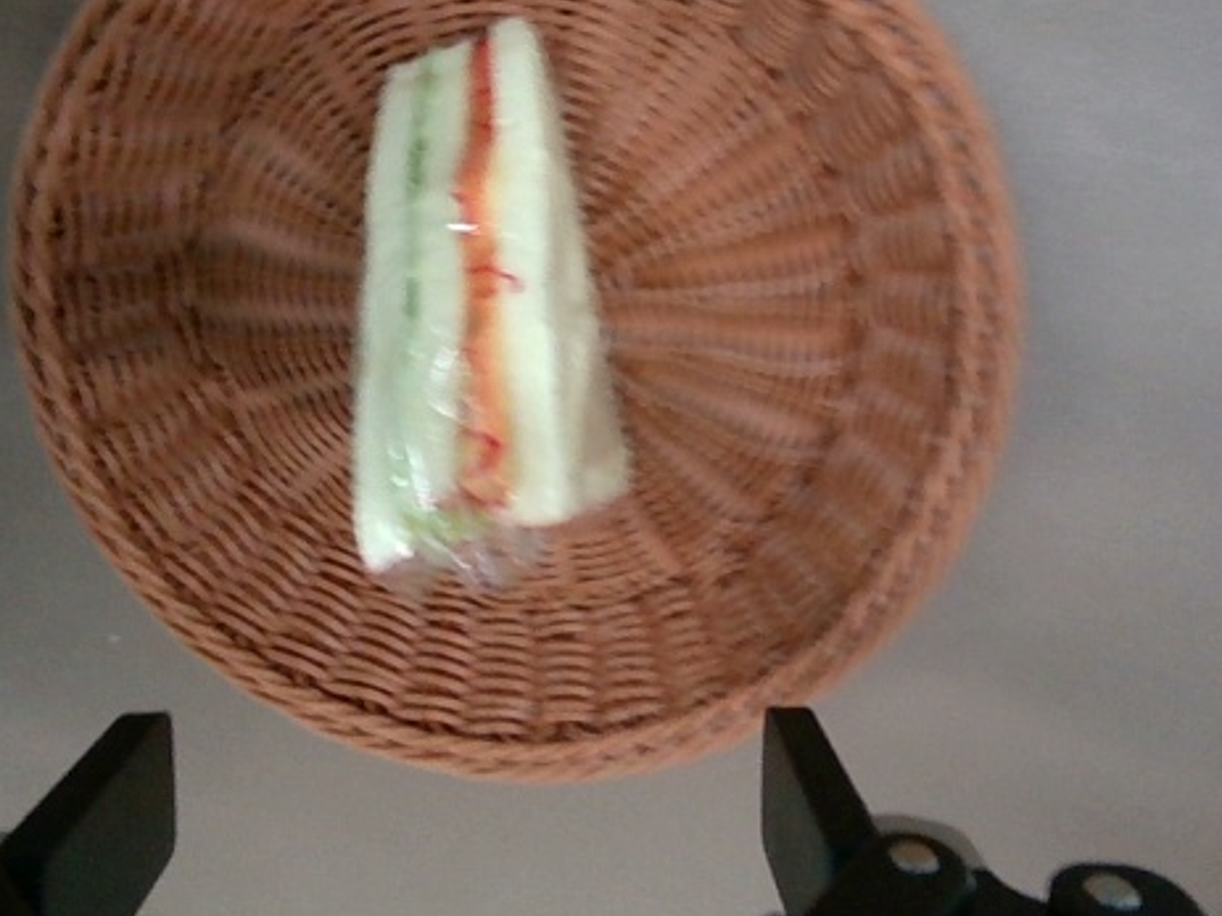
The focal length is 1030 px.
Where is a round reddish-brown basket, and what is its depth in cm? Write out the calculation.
Location: (785, 164)
Opposite edges: (14, 283), (1014, 283)
Size in the image = 1014 - 14 = 1000 px
True size: about 28.9 cm
Distance = focal length * true size / size in the image = 1030 * 28.9 / 1000 = 29.8 cm
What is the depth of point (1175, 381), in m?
0.34
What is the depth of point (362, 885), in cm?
41.8
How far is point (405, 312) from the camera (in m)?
0.25
